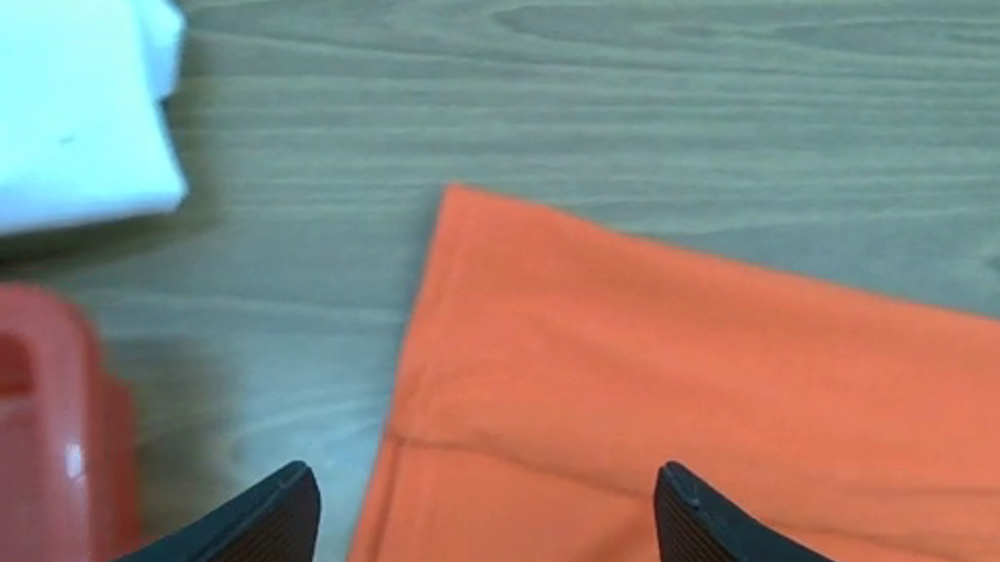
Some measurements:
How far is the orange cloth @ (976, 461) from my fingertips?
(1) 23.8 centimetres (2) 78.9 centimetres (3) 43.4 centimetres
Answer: 1
